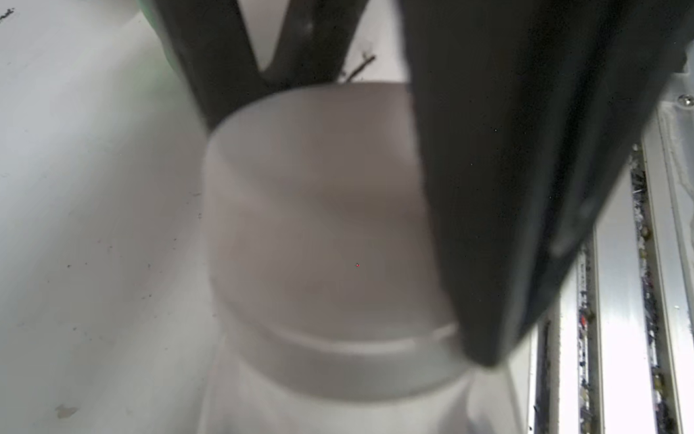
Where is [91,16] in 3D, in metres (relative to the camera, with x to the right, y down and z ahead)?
(-0.270, -0.201, 0.458)

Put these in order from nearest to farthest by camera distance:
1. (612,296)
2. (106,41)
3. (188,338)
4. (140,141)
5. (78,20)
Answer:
1. (612,296)
2. (188,338)
3. (140,141)
4. (106,41)
5. (78,20)

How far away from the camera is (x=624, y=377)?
21.0 cm

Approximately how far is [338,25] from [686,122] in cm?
29.8

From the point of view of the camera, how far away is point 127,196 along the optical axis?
312 millimetres

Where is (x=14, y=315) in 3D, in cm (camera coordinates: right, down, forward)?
(-19.4, 5.2, 27.5)

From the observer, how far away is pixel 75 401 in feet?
0.791

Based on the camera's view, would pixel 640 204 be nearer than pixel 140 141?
Yes

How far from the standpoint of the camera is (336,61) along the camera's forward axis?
0.064 meters

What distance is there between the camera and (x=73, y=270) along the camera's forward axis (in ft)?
0.938

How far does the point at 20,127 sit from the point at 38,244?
13.1 cm

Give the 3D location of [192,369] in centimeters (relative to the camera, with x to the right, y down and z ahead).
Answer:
(-7.9, 7.1, 24.0)

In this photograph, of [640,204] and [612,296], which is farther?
[640,204]

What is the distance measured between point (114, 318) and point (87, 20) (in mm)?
342

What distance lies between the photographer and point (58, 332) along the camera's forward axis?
26.4 centimetres

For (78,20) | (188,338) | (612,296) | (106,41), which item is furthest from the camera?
(78,20)

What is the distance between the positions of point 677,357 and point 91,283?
316 mm

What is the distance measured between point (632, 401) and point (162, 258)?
0.845 feet

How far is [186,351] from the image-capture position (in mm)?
246

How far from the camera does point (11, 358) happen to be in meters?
0.260

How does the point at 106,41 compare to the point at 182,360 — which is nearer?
the point at 182,360

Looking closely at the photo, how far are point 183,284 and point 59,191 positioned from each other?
0.136 meters

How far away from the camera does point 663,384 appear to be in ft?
0.677
